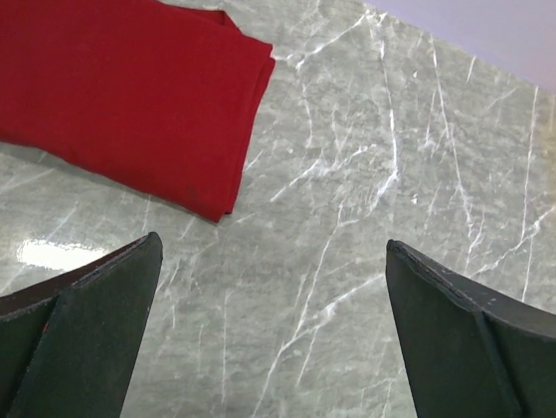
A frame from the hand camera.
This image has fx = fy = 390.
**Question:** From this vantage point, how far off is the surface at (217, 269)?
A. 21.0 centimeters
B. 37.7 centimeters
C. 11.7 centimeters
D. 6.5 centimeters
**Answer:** B

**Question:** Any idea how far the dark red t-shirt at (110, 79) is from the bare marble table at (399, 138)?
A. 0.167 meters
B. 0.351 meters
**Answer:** B

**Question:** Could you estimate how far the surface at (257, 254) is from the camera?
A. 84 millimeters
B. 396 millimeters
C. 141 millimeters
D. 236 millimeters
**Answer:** B

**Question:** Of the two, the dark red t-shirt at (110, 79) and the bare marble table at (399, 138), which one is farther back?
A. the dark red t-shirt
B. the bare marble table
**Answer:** B

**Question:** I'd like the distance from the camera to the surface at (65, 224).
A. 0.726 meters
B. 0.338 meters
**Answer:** B

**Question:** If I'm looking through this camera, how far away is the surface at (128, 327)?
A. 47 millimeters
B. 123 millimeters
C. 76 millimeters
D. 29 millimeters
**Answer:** B

